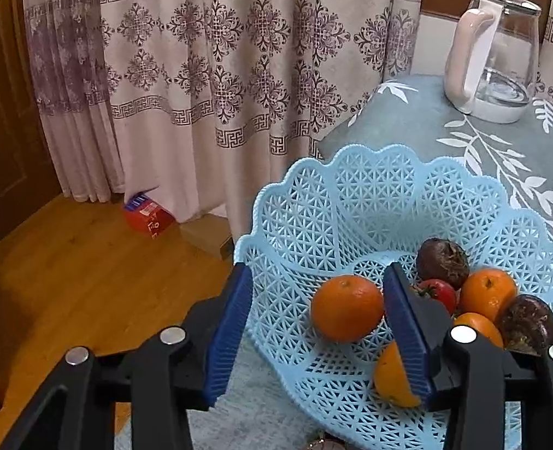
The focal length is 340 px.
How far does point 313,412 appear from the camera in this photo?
112 mm

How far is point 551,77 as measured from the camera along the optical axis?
1.398ft

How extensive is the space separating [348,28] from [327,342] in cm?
61.1

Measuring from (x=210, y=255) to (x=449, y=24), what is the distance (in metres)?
1.022

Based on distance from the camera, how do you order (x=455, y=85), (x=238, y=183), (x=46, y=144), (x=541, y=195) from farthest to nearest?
(x=46, y=144) > (x=238, y=183) > (x=455, y=85) > (x=541, y=195)

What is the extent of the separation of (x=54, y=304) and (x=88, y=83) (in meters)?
0.819

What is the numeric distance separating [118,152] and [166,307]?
2.142 feet

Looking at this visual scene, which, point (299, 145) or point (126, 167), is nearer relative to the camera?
point (299, 145)

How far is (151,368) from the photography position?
0.071m

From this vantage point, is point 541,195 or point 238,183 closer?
point 541,195

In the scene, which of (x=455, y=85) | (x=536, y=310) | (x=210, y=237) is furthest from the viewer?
(x=210, y=237)

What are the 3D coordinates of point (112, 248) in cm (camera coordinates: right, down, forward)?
(-64.7, 10.6, 121.7)

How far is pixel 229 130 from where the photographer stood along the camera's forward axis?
818mm

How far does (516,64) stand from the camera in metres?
0.363

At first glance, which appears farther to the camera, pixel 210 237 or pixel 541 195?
pixel 210 237

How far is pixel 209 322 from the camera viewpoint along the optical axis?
0.296 ft

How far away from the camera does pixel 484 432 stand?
4.6 centimetres

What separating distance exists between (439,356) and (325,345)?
0.113 metres

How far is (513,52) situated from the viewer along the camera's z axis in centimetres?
34.6

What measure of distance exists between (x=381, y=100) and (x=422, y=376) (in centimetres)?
41.6

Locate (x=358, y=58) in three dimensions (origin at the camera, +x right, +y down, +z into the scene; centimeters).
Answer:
(16.1, -33.3, 60.3)

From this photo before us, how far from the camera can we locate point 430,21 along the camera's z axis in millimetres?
550

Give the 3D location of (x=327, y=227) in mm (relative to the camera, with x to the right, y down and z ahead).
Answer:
(34, 2, 228)
